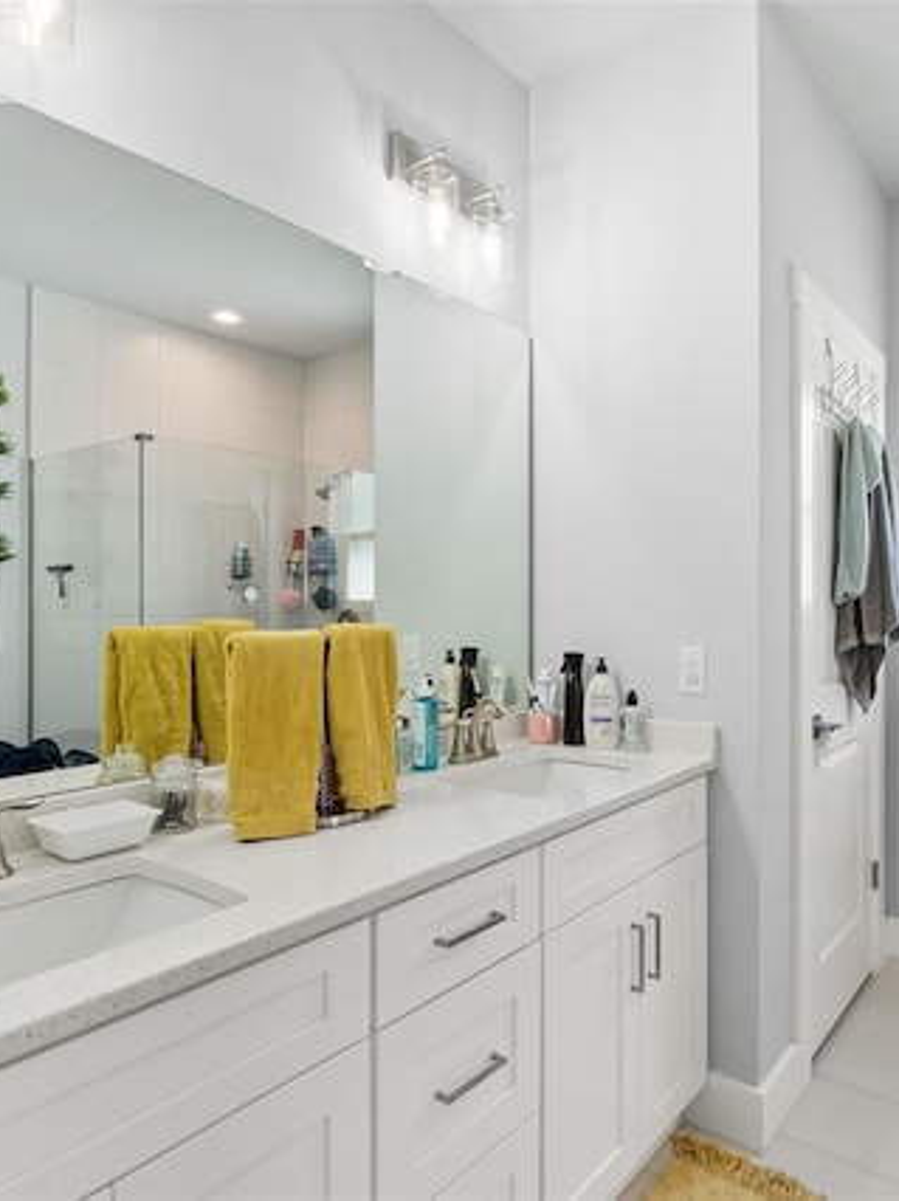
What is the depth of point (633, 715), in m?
2.19
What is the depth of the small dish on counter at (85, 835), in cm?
130.3
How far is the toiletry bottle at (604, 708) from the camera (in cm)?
220.1
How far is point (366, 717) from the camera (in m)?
1.58
